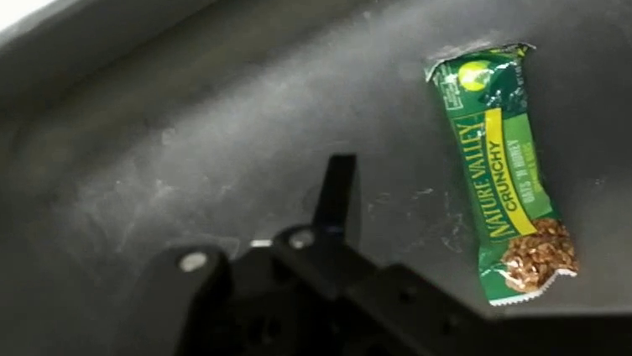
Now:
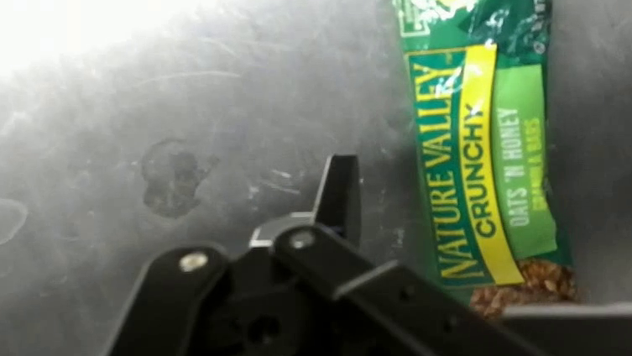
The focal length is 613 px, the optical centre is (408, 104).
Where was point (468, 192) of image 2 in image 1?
[498, 188]
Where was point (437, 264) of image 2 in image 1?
[487, 230]
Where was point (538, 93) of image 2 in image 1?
[527, 128]
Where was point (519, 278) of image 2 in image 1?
[534, 230]
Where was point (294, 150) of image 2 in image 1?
[391, 181]
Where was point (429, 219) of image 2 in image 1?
[478, 206]
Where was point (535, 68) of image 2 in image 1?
[524, 115]
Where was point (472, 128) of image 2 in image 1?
[494, 154]
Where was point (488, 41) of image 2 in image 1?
[496, 105]
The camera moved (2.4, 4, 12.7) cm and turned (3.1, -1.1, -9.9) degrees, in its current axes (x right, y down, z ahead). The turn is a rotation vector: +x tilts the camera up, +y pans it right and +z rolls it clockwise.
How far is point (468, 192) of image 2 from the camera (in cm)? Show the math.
Match in image 1: (498, 188)
Lens distortion: small
Without the rotation = (498, 188) rotated by (-3.1, 1.1, 9.9) degrees = (492, 238)
Shift in y = 238 − 192 = 46 px
Pixels from centre = 238 − 104 = 134 px
Depth = (focal length × move down − pixels from centre × move ahead) ÷ shift = (613 × 4 − 134 × 12.7) ÷ 46 = (2452 − 1701.8) ÷ 46 = 750.2 ÷ 46 = 16.3 cm
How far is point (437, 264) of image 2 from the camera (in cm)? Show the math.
Match in image 1: (487, 230)
Lens distortion: small
Without the rotation = (487, 230) rotated by (-3.1, 1.1, 9.9) degrees = (474, 278)
Shift in x = 474 − 437 = 37 px
Pixels from centre = 474 − 408 = 66 px
Depth = (focal length × move right − pixels from centre × move ahead) ÷ shift = (613 × 2.4 − 66 × 12.7) ÷ 37 = (1471.2 − 838.2) ÷ 37 = 633 ÷ 37 = 17.1 cm
